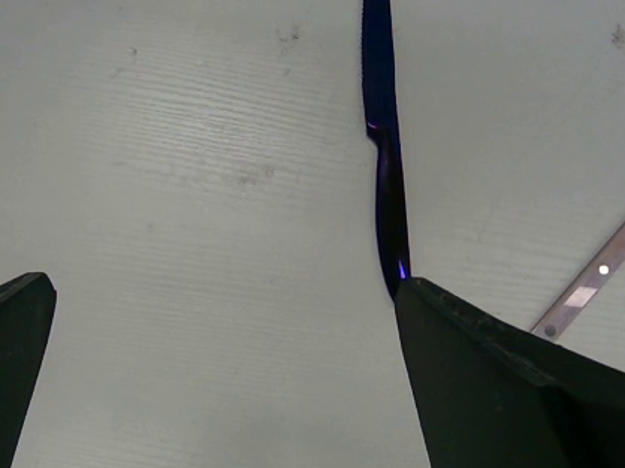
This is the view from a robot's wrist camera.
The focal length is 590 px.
camera range to the dark blue knife at (379, 78):
34 cm.
nearer to lens (point (528, 425) / point (94, 26)):
Point (528, 425).
point (17, 195) depth from viewpoint:
32 cm.
